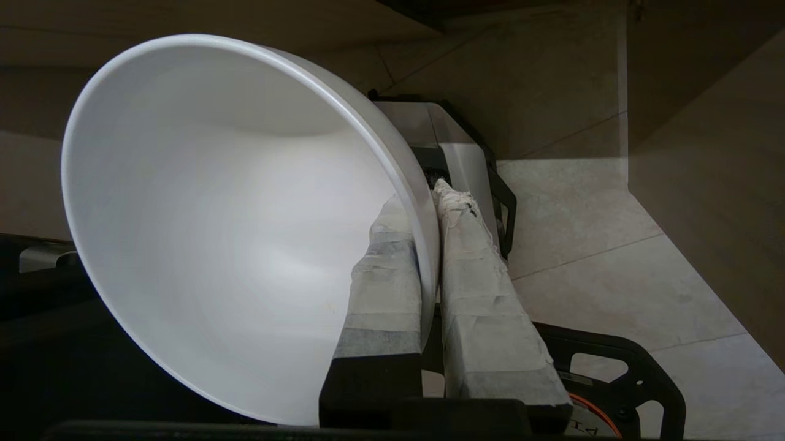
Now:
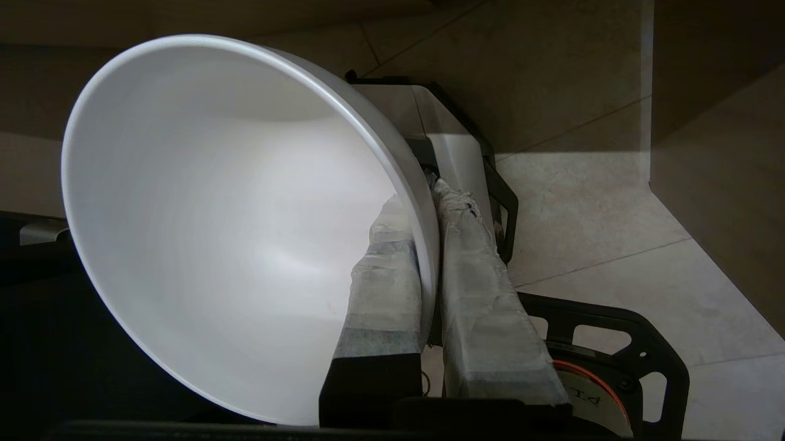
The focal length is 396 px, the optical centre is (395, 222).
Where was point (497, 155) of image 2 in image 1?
[498, 162]
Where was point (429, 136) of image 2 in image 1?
[441, 145]
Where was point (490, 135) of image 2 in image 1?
[493, 144]
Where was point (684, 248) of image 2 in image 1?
[660, 241]
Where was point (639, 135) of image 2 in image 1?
[619, 144]
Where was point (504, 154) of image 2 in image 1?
[504, 160]
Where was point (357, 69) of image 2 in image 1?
[377, 88]
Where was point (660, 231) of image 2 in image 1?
[640, 227]
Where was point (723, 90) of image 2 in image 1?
[676, 108]
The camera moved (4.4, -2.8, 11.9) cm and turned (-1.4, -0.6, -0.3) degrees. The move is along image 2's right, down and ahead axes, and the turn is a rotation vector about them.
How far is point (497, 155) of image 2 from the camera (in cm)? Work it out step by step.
Match in image 1: (498, 162)
Lens distortion: small
With the camera's turn undone = (498, 162) rotated by (1.4, 0.6, 0.3) degrees = (503, 152)
Shift in x = 503 − 497 = 6 px, too small to triangulate
Estimated depth ≈ 86.2 cm
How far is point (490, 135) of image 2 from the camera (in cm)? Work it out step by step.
Match in image 1: (493, 144)
Lens distortion: small
With the camera's turn undone = (493, 144) rotated by (1.4, 0.6, 0.3) degrees = (498, 134)
Shift in x = 498 − 490 = 8 px, too small to triangulate
Estimated depth ≈ 84.8 cm
